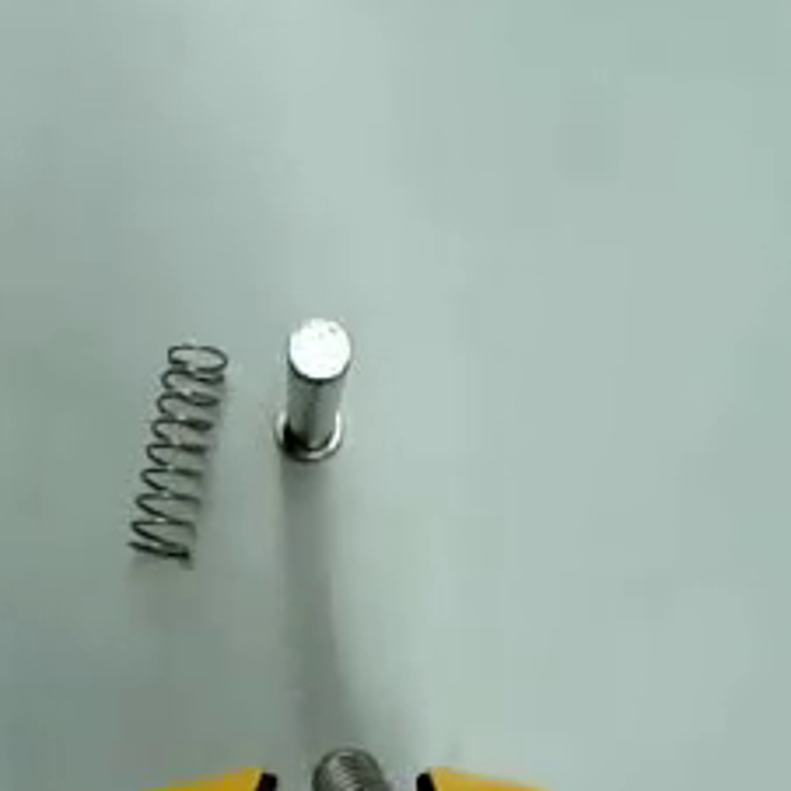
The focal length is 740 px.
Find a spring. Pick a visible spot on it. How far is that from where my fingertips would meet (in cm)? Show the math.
Where the fingertips would meet: pixel (372, 767), depth: about 12.5 cm
Spring: pixel (169, 505), depth: about 17.9 cm
Ahead = object depth - fingertip depth = 17.9 - 12.5 = 5.4 cm
Right of the fingertips: about -4.9 cm
Down from the fingertips: about -4.3 cm
Distance = sqrt(ahead^2 + right^2 + down^2) = sqrt(5.4^2 + (-4.9)^2 + (-4.3)^2) = 8.5 cm
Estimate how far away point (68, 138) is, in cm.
20.4
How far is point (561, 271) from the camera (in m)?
0.21
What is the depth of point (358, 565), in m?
0.18
